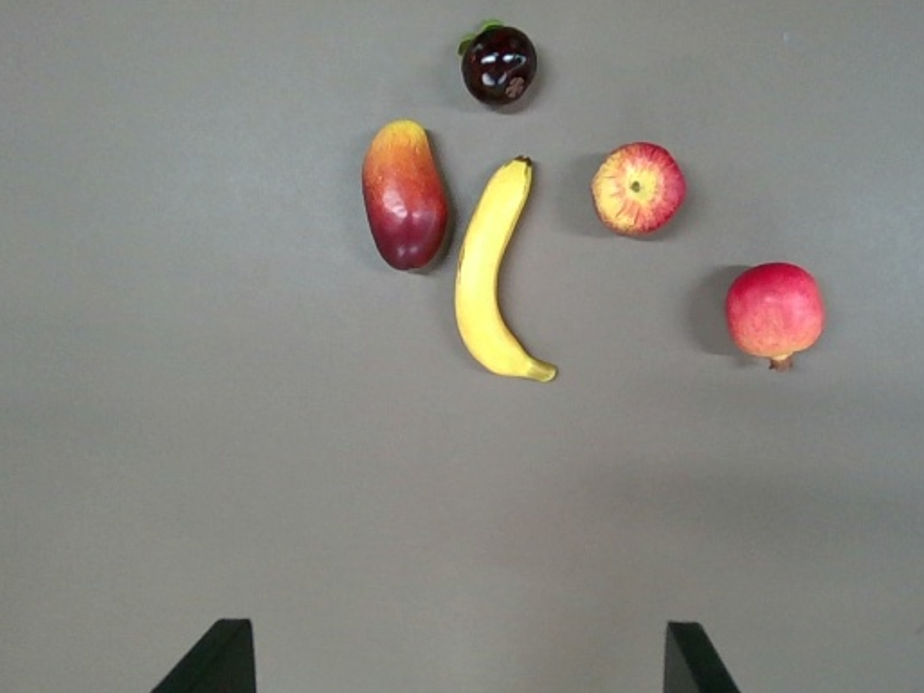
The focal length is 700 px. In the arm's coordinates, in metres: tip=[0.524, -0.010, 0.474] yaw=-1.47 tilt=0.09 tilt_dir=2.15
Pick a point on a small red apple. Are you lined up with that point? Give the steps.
Small red apple: pixel (636, 188)
Going straight down, the gripper lands at: (536, 393)
Gap right in the picture ≈ 0.083 m
Gap up in the picture ≈ 0.168 m
Picture right, in the arm's axes = (cos(yaw), sin(yaw)) = (cos(-1.47), sin(-1.47)) = (0.101, -0.995)
Picture up, in the arm's axes = (-sin(yaw), cos(yaw)) = (0.995, 0.101)
Move = gap right × picture right + gap up × picture up = 0.083 × (0.101, -0.995) + 0.168 × (0.995, 0.101) = (0.176, -0.066) m
Target = tip + move = (0.524, -0.010) + (0.176, -0.066) = (0.700, -0.076) m
Distance to move = √(0.176² + (-0.066)²) = 0.188 m
Lined up (within 0.02 m)? 0.188 ≥ 0.02, so no
